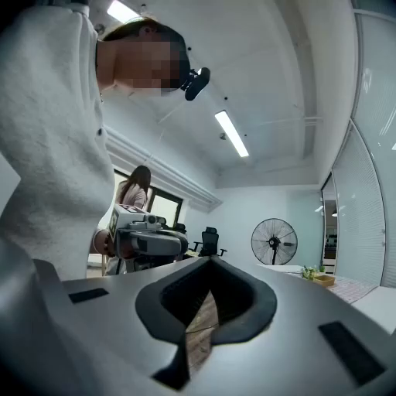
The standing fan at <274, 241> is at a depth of 1.57 m.
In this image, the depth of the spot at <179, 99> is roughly 1.90 m.
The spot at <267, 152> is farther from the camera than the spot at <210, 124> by 0.43 m.
